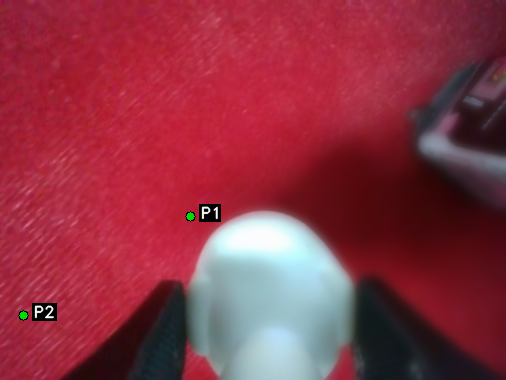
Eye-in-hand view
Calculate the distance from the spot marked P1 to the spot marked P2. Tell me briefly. Around 7.1 cm, point to point.
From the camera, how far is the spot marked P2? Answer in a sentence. It's roughly 17.8 cm from the lens.
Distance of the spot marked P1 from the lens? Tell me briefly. 17.3 cm from the camera.
